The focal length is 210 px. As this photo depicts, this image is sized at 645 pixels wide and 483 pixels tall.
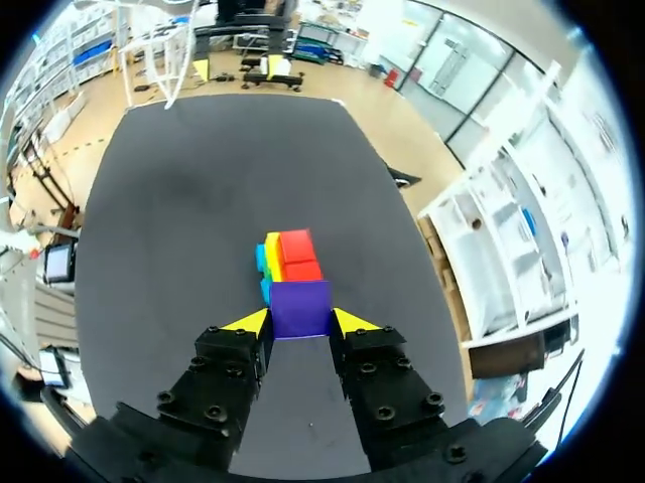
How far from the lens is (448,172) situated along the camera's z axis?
2.242m

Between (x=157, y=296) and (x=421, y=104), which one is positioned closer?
(x=157, y=296)

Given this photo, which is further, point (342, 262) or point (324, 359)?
point (342, 262)

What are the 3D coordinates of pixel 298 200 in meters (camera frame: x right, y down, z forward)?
(-0.018, -0.059, 0.368)

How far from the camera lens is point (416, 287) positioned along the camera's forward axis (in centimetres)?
35.4

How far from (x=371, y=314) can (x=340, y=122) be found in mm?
503

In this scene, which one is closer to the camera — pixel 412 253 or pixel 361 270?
pixel 361 270

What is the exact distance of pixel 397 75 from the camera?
300.9 cm

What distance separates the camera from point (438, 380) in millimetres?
273

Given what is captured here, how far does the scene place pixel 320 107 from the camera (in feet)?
1.834

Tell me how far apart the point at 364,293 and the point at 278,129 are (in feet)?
1.297

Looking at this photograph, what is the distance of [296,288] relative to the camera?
117mm

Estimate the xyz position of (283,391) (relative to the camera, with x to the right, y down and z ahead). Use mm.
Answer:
(-33, 207, 222)

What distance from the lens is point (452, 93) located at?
233.4 centimetres

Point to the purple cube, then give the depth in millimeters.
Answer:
[300, 309], 111 millimeters

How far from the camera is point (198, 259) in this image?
0.895 feet

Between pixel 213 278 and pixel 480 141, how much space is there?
11.933 ft

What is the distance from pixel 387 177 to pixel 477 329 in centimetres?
148.4
